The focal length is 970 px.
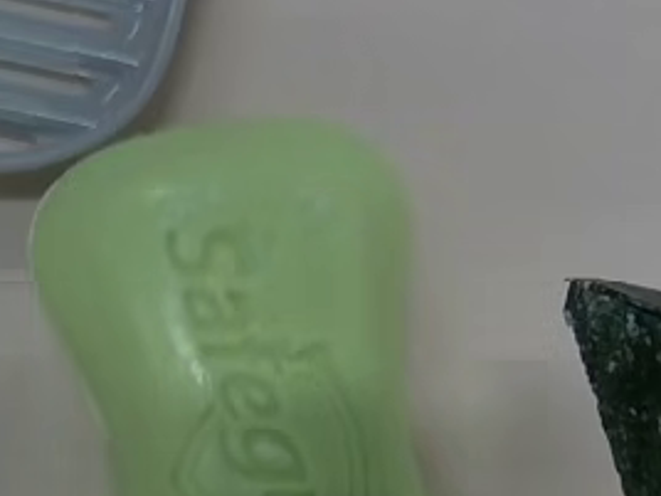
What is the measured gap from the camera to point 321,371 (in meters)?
0.107

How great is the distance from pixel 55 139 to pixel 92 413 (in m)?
0.038

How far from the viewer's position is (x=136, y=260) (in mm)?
108

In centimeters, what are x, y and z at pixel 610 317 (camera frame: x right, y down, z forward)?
(2.7, 0.7, 10.1)

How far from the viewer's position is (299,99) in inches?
5.55

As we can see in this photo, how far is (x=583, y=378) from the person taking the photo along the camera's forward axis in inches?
4.94

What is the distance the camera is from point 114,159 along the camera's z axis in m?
0.116

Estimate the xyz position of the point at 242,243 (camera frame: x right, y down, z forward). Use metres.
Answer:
(-0.010, -0.001, 0.111)

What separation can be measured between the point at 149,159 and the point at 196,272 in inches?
0.67

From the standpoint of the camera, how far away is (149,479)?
100mm

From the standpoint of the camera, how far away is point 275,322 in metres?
0.108

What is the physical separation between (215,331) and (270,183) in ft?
0.065

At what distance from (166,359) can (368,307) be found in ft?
0.078

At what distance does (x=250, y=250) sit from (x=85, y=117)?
0.123 feet

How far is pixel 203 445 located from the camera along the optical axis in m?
0.101

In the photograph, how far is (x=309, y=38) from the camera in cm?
14.6

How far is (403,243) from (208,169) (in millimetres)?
25

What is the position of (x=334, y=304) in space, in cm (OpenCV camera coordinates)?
(0.0, 0.6, 11.0)
